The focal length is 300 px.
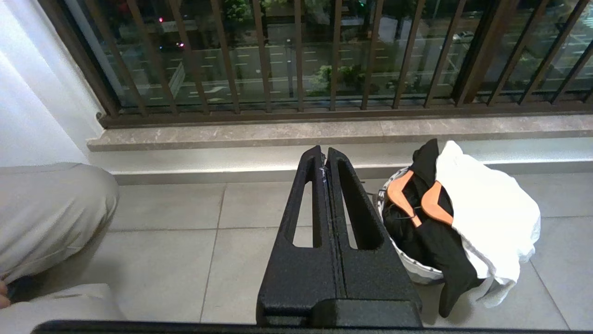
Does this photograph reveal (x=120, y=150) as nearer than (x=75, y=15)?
No

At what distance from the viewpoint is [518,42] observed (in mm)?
1014

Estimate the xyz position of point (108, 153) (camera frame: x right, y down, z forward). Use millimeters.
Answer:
(-804, -70, 1269)

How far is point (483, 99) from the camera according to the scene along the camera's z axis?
120.7 cm

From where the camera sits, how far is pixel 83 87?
1.12 metres

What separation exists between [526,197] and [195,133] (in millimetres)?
1130

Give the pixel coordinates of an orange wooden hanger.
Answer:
(433, 205)

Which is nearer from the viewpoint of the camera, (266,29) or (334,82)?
(266,29)

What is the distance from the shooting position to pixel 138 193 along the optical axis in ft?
4.50

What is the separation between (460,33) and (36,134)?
152.9cm

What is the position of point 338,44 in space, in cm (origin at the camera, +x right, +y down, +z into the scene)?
(13.8, -42.4, 102.2)

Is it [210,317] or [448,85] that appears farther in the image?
[448,85]

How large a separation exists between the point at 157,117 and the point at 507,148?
145.0cm

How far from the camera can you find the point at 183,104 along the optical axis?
3.975ft

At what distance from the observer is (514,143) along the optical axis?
1245 mm

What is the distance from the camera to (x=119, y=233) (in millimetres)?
1239

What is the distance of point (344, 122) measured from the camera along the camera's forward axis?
1.22 meters

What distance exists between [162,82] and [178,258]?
2.181ft
